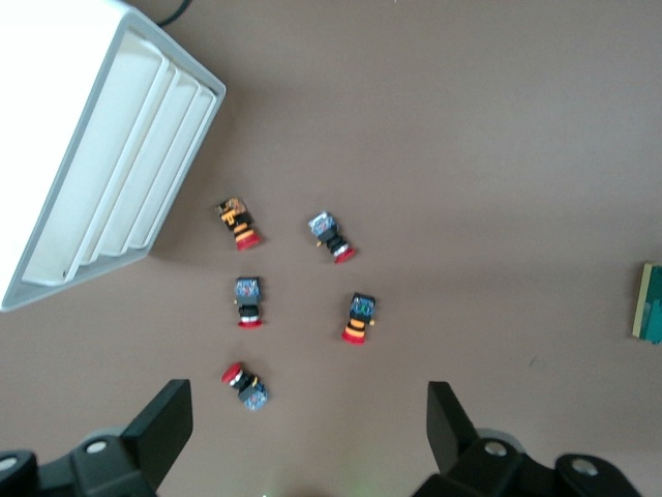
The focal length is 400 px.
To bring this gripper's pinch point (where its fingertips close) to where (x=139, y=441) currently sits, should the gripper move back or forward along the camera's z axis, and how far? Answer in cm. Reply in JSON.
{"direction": "back", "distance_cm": 5.0}

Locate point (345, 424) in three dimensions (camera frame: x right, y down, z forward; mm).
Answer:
(20, 292, 684)

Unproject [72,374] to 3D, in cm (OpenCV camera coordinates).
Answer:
(-44.0, 20.4, 66.8)

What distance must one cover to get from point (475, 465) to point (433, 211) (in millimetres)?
548

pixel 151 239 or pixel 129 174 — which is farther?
pixel 151 239

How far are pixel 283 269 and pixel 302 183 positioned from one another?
13.8 centimetres

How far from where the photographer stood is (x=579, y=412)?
680 millimetres

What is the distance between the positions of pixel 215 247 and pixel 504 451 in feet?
1.90

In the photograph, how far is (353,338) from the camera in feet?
2.05

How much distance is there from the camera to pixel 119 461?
0.10 meters

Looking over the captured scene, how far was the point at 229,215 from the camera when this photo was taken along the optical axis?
59.1 centimetres

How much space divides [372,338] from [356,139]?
0.32 m

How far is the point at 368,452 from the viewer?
2.275 ft

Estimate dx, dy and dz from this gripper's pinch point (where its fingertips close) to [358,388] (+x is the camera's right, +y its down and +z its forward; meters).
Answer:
(0.051, 0.166, 0.508)

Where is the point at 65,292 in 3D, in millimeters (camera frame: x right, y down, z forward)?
(-435, 64, 644)

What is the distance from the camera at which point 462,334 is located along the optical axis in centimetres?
65.6

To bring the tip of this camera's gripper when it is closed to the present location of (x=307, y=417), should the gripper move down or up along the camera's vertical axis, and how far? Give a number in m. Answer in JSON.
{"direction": "down", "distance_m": 0.219}

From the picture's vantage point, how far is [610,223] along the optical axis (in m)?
0.62

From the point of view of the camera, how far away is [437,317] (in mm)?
650

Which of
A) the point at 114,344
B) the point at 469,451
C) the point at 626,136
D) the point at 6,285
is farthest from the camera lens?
the point at 114,344

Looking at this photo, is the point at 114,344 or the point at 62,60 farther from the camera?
the point at 114,344

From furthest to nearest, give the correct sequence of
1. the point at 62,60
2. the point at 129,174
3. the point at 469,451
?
the point at 129,174 → the point at 62,60 → the point at 469,451

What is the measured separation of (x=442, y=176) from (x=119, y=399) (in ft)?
2.12

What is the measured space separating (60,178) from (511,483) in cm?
38.6

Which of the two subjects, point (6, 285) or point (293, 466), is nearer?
point (6, 285)

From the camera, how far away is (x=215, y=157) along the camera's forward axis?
0.61 meters

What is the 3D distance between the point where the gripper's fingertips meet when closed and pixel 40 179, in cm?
31.4
